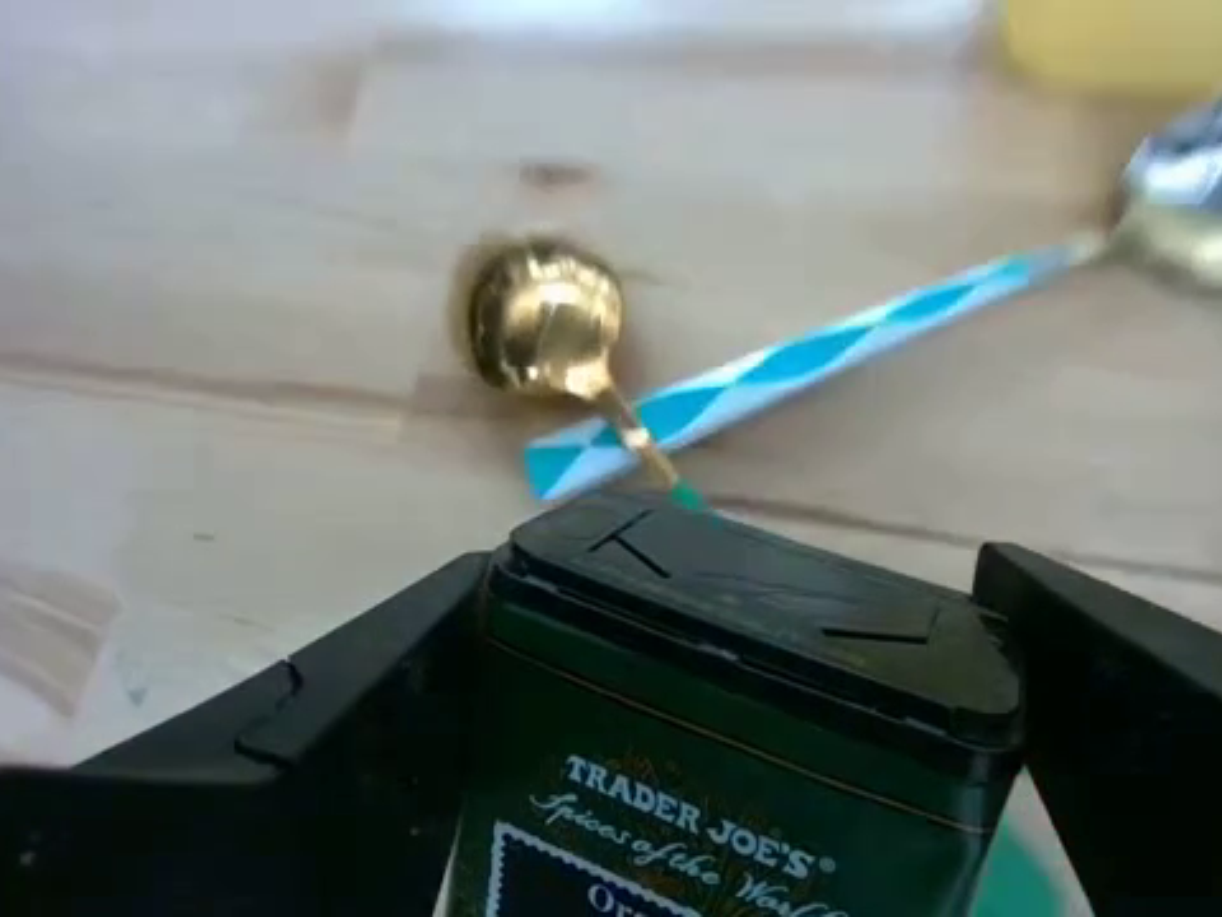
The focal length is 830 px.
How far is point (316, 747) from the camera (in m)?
0.062
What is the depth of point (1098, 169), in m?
0.196
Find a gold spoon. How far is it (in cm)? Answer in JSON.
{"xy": [538, 291], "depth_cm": 20.6}
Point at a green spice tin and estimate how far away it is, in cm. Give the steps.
Position in the image: (747, 729)
Edge pixels: (477, 706), (1019, 706)
Span in the image = 1019 - 477 = 542 px
True span ~ 5.6 cm
Depth = focal length * true span / span in the image = 830 * 5.6 / 542 = 8.6 cm
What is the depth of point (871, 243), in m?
0.202
